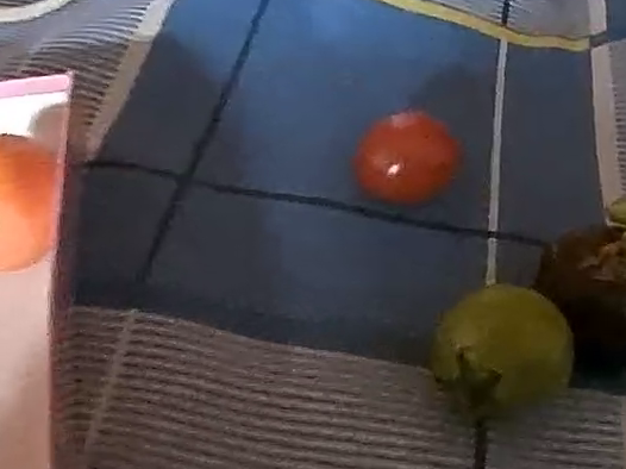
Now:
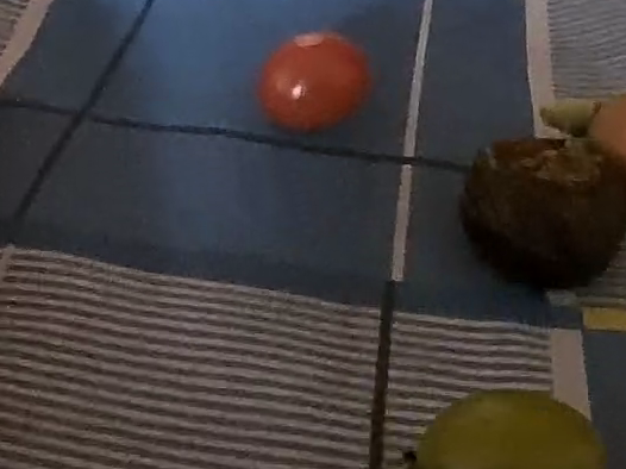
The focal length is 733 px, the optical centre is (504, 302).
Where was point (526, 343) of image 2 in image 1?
[600, 410]
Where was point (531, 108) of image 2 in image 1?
[599, 181]
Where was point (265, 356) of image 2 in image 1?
[381, 421]
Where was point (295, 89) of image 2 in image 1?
[392, 168]
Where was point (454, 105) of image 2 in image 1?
[530, 177]
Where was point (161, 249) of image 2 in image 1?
[278, 318]
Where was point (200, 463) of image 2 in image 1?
out of view
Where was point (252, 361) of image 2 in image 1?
[370, 426]
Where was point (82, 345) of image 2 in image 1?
[214, 409]
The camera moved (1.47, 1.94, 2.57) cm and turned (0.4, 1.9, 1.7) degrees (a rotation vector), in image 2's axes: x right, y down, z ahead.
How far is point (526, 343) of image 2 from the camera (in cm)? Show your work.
In image 1: (600, 410)
Lens distortion: small
Without the rotation = (600, 410) rotated by (-0.4, -1.9, -1.7) degrees = (579, 412)
Parallax in y = 412 - 343 = 69 px
Pixels from centre = 412 - 302 = 110 px
Depth = (focal length · move down - pixels from centre · move ahead) / parallax = (733 · 1.94 - 110 · 2.57) / 69 = (1422.02 - 282.7) / 69 = 1139.32 / 69 = 16.5 cm
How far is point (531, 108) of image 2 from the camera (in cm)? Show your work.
In image 1: (599, 181)
Lens distortion: small
Without the rotation = (599, 181) rotated by (-0.4, -1.9, -1.7) degrees = (571, 184)
Parallax in y = 184 - 108 = 76 px
Pixels from centre = 184 - 302 = -118 px
Depth = (focal length · move down - pixels from centre · move ahead) / parallax = (733 · 1.94 - (-118) · 2.57) / 76 = (1422.02 - (-303.26)) / 76 = 1725.28 / 76 = 22.7 cm
